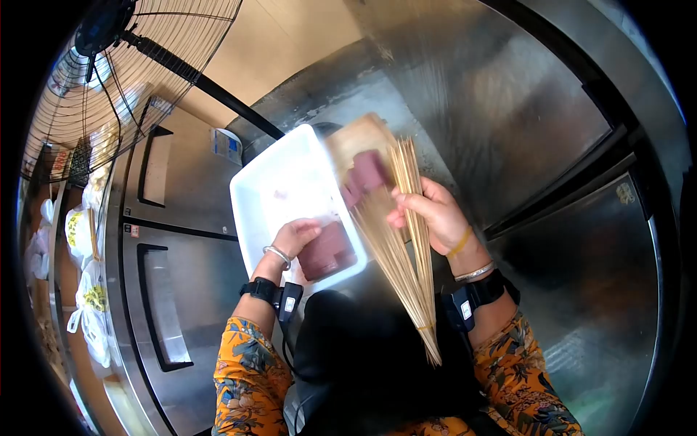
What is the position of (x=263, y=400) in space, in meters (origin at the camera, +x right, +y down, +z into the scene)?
(-0.120, 0.224, 0.198)

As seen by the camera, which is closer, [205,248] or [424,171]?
[205,248]

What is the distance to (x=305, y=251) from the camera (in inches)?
18.89

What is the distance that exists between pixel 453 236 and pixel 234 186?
20.69 inches

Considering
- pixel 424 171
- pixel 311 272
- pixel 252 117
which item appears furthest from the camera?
pixel 424 171

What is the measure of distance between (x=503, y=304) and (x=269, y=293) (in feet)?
1.140

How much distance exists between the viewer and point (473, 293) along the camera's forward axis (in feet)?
0.802

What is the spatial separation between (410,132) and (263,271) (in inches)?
31.03

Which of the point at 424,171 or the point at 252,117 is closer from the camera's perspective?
the point at 252,117

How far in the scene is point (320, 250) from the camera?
469mm

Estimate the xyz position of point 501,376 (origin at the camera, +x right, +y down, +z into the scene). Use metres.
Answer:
(0.191, 0.204, 0.198)

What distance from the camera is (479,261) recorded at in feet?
0.811

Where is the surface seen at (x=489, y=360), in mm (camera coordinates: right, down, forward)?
(187, 195, 233)

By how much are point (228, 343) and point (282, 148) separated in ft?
1.376

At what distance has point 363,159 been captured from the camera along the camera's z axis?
0.337 meters

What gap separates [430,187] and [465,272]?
0.121m

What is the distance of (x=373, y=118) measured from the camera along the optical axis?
54.1 cm

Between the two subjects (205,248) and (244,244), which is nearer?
(244,244)

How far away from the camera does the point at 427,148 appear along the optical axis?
88.0cm

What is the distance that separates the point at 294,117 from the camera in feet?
3.428

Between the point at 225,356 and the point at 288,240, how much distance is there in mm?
235

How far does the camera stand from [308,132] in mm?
471

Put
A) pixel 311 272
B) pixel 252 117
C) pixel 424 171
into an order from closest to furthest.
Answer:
pixel 311 272 → pixel 252 117 → pixel 424 171
